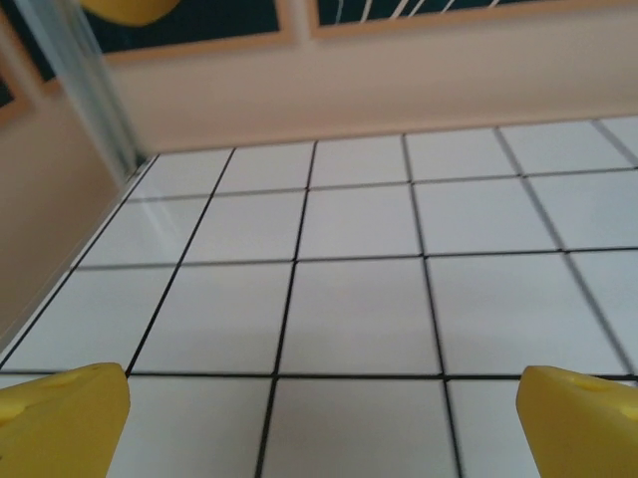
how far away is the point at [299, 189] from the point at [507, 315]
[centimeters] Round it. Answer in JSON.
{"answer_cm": 22}
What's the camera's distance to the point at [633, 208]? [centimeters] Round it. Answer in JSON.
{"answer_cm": 31}
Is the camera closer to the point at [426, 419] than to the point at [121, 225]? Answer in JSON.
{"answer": true}
